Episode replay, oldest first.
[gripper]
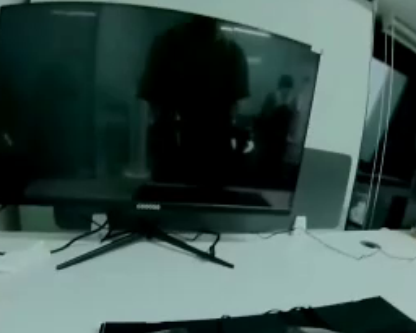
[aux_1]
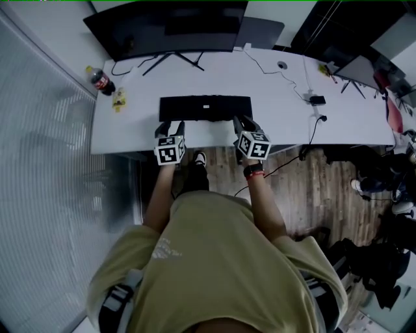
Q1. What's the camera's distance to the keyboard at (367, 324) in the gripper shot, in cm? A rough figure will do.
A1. 22 cm.

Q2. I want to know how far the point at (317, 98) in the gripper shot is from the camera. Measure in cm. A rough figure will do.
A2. 89 cm.

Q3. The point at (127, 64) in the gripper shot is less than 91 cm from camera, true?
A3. Yes.

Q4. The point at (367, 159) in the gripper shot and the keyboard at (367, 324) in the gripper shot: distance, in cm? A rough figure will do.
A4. 111 cm.

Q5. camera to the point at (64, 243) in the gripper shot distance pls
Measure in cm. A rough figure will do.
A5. 50 cm.

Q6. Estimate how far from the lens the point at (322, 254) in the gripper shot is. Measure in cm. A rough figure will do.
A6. 54 cm.

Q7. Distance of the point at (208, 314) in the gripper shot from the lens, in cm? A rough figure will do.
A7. 32 cm.

